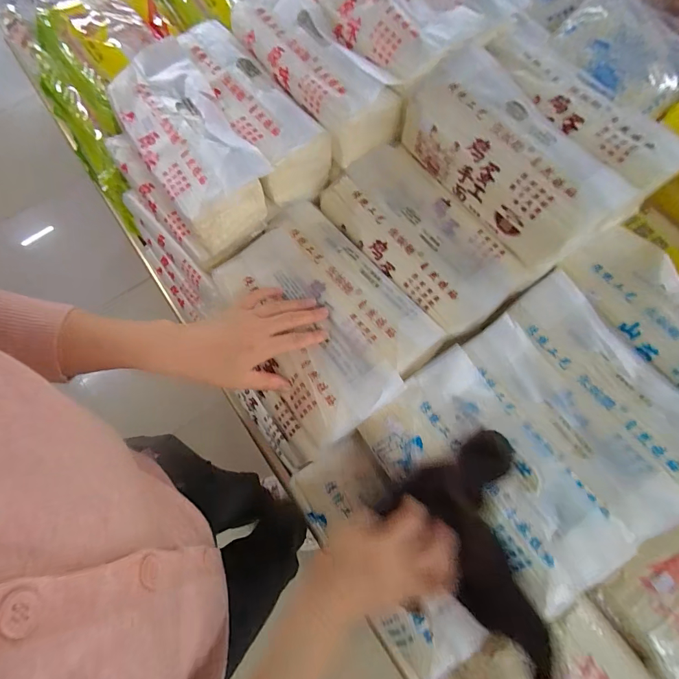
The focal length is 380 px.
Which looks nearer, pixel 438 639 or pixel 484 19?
pixel 438 639

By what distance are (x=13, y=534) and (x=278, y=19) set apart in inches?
22.72

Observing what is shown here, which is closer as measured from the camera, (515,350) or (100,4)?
(515,350)

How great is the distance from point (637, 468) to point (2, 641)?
466 millimetres

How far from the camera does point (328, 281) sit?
441 millimetres

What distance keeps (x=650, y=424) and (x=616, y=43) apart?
54.5cm

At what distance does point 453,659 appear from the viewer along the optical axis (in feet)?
1.256

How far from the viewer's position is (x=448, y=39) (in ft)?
1.382

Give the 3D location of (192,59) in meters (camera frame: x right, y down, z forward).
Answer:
(-0.185, -0.351, 0.476)

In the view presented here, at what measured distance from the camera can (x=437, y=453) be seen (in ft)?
1.248

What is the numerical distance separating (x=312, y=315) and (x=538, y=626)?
0.356 metres

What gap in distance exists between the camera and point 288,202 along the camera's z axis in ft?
1.570

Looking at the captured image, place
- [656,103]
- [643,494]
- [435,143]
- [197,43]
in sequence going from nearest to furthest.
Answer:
[643,494], [435,143], [197,43], [656,103]

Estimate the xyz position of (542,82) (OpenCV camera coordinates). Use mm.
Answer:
(233, -294, 434)

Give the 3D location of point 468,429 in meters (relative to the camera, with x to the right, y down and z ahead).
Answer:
(0.131, 0.092, 0.387)

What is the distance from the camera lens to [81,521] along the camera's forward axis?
0.181 m

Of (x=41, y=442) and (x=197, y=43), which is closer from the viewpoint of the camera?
(x=41, y=442)

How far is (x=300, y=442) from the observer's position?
17.91 inches

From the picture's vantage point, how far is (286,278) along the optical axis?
44.3 cm

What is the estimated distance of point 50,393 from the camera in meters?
0.206

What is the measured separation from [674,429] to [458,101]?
1.297 feet

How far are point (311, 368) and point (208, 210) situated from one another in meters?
0.203

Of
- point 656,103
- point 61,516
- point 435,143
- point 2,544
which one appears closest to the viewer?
point 2,544
